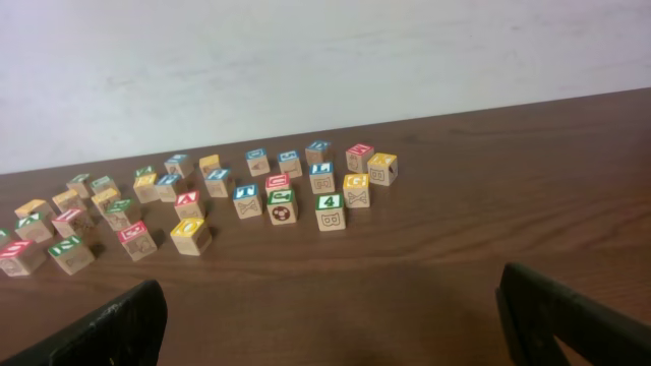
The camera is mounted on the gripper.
Q: In a sideways sweep starting at the far left edge of the camera view, does the gripper line up with the cube at [382, 163] before or after its current spot?
A: after
Q: Sweeping a ruler's edge bottom-to-top across the picture, which object does it meet first, the cube at [382, 163] or the block at [331, 218]?
A: the block
Q: If you rotated this photo by 180 degrees, would the cube at [382, 163] be the higher of the two, compared with the block at [331, 218]?
A: no
